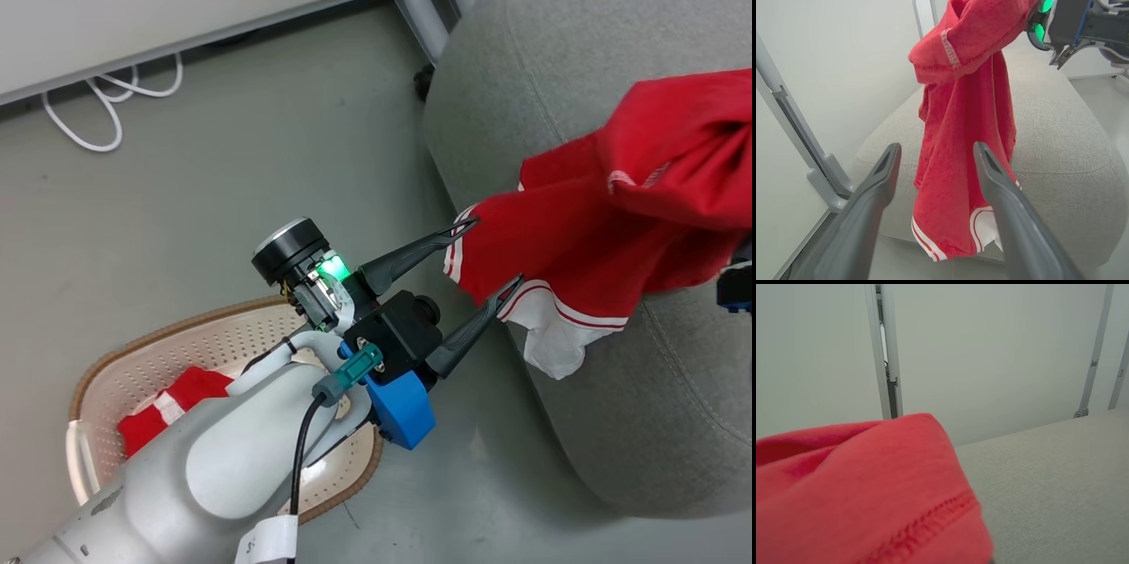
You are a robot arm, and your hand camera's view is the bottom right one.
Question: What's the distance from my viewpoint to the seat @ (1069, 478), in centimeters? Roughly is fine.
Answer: 35

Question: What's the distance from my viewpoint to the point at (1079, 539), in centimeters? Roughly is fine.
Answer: 24

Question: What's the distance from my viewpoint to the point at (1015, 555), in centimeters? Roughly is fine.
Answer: 23

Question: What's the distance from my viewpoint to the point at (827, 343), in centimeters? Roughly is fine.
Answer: 50

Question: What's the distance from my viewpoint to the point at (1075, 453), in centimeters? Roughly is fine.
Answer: 43

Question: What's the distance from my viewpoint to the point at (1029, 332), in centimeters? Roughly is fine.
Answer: 79

